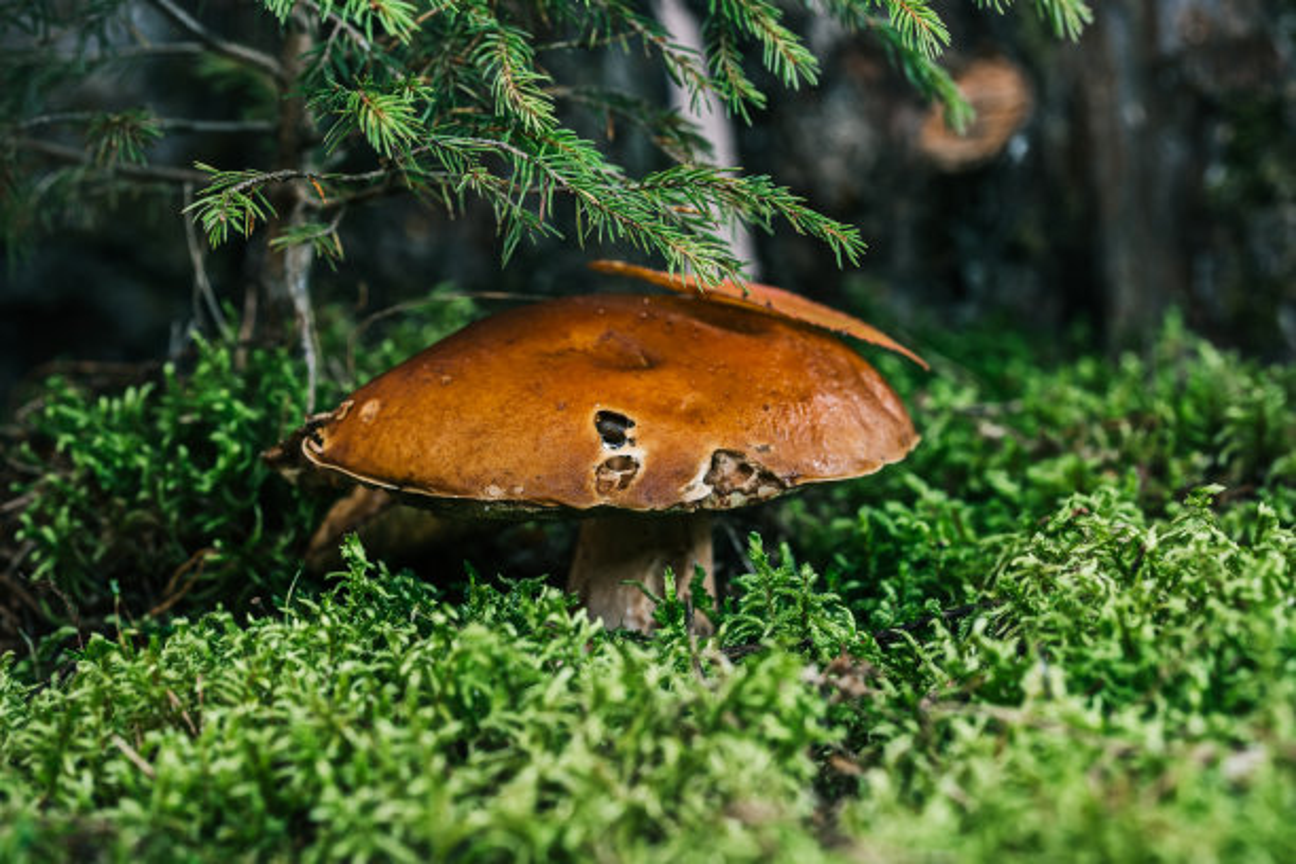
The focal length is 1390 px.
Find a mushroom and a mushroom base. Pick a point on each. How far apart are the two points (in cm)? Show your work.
Mushroom: at (619, 426), depth ≈ 27.2 cm
Mushroom base: at (640, 564), depth ≈ 31.6 cm
Difference across the image ≈ 3.1 cm
Depth difference = 31.6 - 27.2 = 4.4 cm
Straight-line distance = sqrt(difference across the image^2 + depth difference^2) = sqrt(3.1^2 + 4.4^2) = 5.4 cm
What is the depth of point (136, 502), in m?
0.367
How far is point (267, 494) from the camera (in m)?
0.371
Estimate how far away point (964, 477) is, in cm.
40.6
